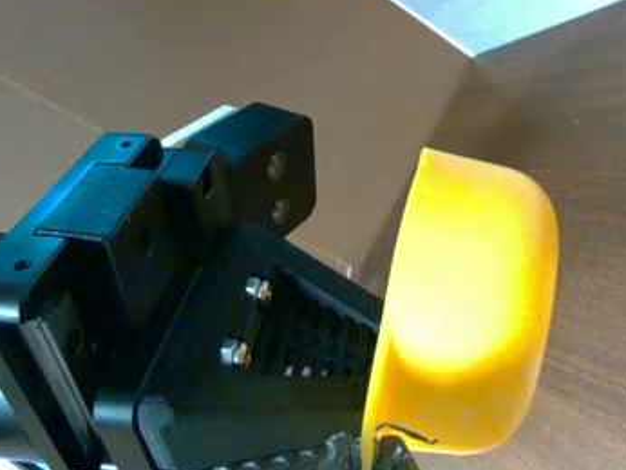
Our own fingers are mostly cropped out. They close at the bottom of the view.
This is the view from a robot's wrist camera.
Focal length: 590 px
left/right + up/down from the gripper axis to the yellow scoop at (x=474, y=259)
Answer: 0.018 m to the right; 0.027 m up
